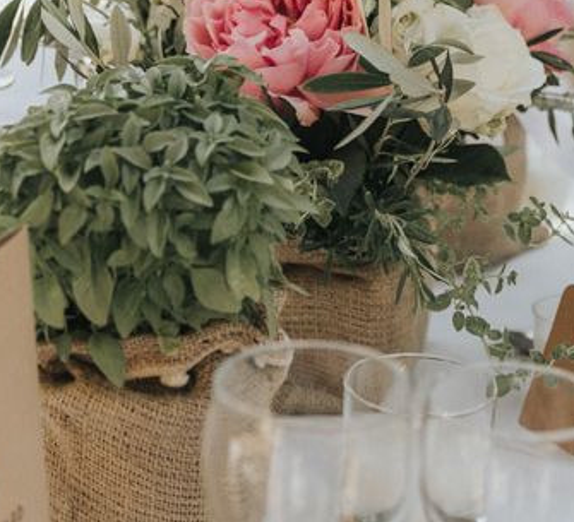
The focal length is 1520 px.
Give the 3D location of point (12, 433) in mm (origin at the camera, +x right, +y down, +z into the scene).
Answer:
(-109, 69, 612)

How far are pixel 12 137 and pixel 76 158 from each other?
0.14ft

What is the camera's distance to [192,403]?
2.30 ft

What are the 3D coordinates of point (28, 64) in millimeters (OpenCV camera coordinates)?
(-145, -111, 855)

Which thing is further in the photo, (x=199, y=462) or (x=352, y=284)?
(x=352, y=284)

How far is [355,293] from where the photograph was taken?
88 centimetres

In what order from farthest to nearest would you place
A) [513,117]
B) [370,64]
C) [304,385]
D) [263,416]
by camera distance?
[513,117], [370,64], [304,385], [263,416]

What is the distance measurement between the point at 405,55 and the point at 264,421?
1.15ft

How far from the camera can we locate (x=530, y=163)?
1.19 m

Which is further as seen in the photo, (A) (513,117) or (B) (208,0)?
(A) (513,117)

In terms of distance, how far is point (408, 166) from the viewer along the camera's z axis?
0.86m

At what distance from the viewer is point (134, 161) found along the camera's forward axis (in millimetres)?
660

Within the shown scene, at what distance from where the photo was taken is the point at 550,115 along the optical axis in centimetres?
101

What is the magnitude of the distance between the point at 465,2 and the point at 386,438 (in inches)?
18.2

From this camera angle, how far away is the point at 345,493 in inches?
20.8

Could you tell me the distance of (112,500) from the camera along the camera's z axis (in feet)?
2.34

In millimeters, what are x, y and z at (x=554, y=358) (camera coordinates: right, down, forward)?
(144, 53, 818)

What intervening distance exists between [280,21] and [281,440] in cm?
34

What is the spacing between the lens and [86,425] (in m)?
0.70

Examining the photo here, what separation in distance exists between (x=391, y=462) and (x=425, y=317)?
43 cm

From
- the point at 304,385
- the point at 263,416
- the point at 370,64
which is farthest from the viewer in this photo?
the point at 370,64

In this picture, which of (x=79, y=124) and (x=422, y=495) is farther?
(x=79, y=124)

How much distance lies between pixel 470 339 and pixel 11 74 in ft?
1.21
